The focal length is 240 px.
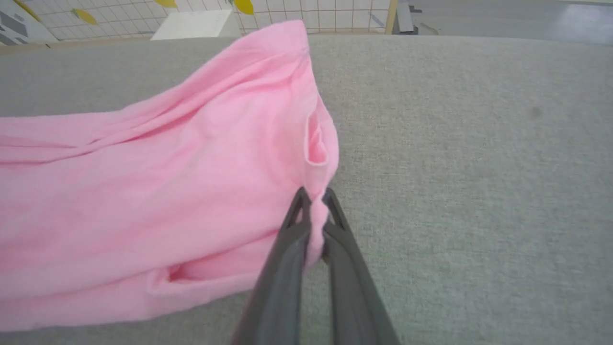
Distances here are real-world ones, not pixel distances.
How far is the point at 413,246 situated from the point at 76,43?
137.9 centimetres

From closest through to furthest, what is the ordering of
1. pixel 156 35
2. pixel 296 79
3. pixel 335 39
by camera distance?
pixel 296 79, pixel 335 39, pixel 156 35

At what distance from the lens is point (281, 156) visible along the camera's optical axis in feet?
0.475

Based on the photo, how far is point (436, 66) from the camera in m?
0.207

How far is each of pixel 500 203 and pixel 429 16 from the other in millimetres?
948

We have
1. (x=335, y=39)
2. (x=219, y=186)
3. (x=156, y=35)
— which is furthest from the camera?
(x=156, y=35)

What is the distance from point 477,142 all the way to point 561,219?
6.4 centimetres

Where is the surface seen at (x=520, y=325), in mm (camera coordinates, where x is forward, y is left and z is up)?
(109, -104, -74)

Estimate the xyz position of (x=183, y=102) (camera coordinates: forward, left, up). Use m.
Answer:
(0.180, 0.095, 0.053)

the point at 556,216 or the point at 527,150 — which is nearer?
the point at 556,216

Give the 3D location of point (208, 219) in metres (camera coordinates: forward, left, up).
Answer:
(0.137, 0.057, -0.028)

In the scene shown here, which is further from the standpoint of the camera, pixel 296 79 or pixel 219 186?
pixel 296 79

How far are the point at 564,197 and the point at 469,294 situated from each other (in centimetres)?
8.9

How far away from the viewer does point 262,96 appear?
0.567 feet

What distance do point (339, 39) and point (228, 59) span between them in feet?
0.428

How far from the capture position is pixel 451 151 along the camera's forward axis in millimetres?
159

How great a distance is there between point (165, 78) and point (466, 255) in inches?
11.25

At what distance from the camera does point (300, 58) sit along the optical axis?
18.2cm

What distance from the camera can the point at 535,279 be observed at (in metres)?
0.118

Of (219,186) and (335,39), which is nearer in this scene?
(219,186)

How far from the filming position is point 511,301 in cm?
11.5

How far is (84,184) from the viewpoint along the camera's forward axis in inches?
6.08

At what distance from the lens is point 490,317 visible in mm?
112
